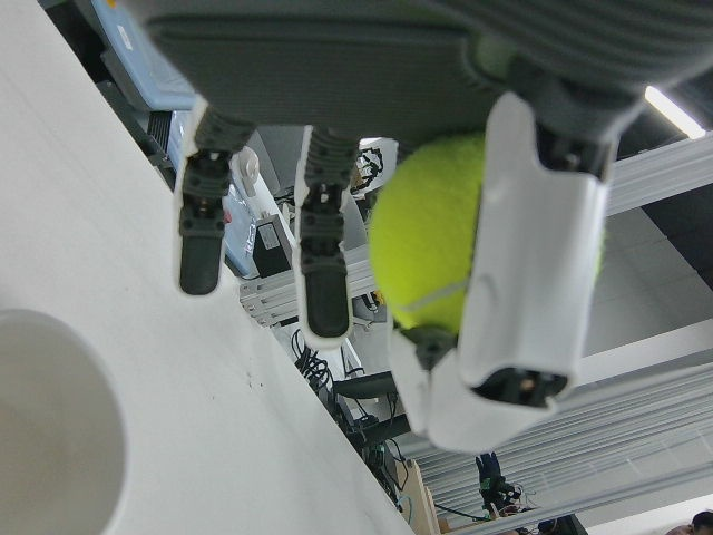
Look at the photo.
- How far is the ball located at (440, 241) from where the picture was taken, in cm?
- Roughly 10.3 cm from the viewpoint.
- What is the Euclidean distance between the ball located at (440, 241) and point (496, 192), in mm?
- About 27 mm apart.
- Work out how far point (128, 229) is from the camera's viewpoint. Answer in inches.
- Estimated at 18.3 in.
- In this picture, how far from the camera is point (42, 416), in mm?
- Depth: 256 mm.
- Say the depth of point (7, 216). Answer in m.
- It's 0.326 m away.
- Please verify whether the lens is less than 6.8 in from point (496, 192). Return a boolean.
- True
